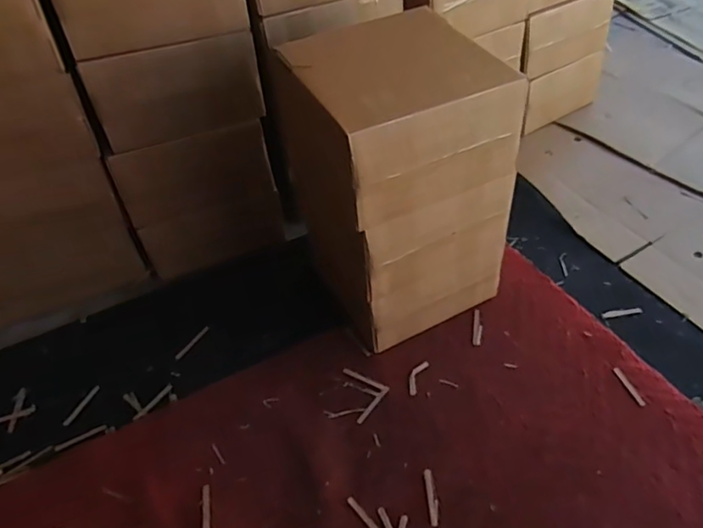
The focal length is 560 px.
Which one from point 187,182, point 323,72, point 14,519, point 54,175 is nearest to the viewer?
point 323,72

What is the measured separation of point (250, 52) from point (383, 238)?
0.385 m

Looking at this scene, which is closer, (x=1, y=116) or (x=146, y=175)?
(x=1, y=116)

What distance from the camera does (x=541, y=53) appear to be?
1.278 meters

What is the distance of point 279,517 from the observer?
77.8 centimetres

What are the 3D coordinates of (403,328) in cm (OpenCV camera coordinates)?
(8.5, 10.4, 91.3)

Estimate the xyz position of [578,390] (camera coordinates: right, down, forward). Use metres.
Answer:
(0.357, 0.199, 0.861)

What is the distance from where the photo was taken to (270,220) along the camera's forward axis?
3.579 ft

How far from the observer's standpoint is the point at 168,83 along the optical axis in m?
0.889

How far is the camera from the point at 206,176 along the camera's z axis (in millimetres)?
1008

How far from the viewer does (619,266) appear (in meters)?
1.064

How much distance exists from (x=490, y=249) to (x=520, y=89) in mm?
291

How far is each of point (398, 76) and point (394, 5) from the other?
0.348m

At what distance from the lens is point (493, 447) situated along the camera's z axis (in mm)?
814

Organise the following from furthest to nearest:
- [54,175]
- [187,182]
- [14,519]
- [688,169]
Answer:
1. [688,169]
2. [187,182]
3. [54,175]
4. [14,519]

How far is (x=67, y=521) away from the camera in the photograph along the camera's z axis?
799 mm

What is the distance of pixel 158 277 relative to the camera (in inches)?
43.00

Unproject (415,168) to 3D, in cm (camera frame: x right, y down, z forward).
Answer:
(8.0, -12.0, 70.2)

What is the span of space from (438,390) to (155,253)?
56.6 cm

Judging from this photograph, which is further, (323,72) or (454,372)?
(454,372)

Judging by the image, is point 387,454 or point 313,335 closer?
point 387,454

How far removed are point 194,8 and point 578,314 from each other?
2.600 ft

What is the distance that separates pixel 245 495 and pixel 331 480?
121 mm
